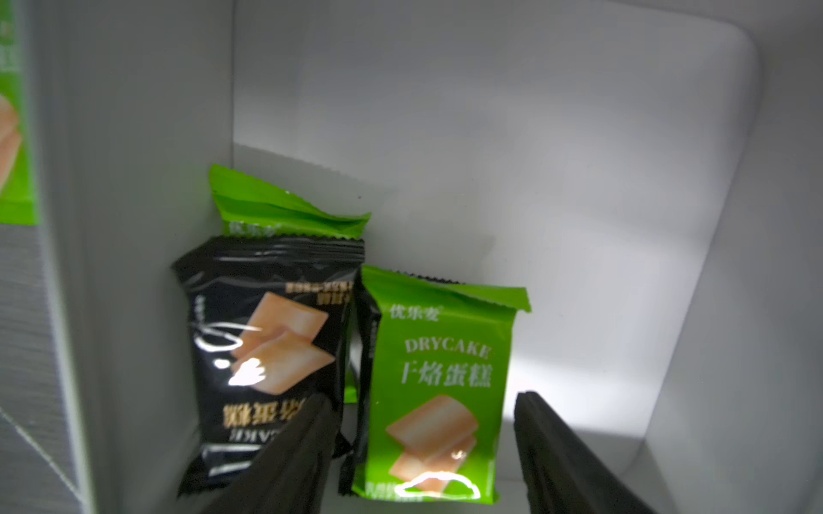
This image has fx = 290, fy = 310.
To drag the black packet @ (270, 359) toward the centre of the photo, which way should it be pulled, right or left?
a. left b. right
b
Would a sideways shift to the camera's right take the gripper toward or away from the bright green packet @ (261, 211)?
a. toward b. away from
b
Should a person facing the camera turn left to look at the black packet @ (270, 359)?
a. yes b. no
b
Counting pixel columns from the left edge, does the bright green packet @ (261, 211) come after the middle column?
a. no b. yes
a
